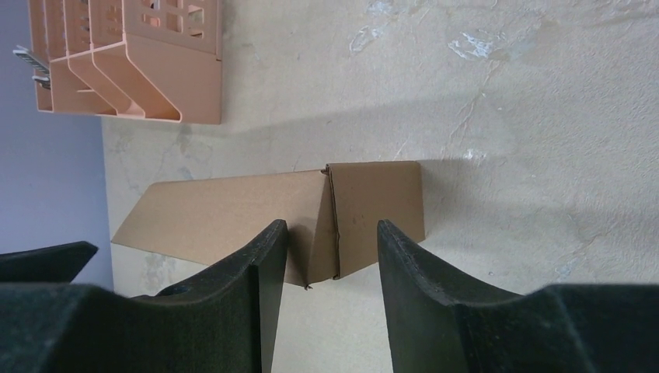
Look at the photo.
As for pixel (x=155, y=105) and pixel (x=611, y=266), the farther away is pixel (x=155, y=105).
The estimated depth of pixel (x=411, y=201) from the camera is 21 centimetres.
Pixel (x=434, y=225) is at a depth of 22 centimetres.
In this photo, of pixel (x=606, y=49) and pixel (x=395, y=64), the more distant one is pixel (x=395, y=64).
Pixel (x=309, y=134) has a depth from the camera of 27 centimetres.
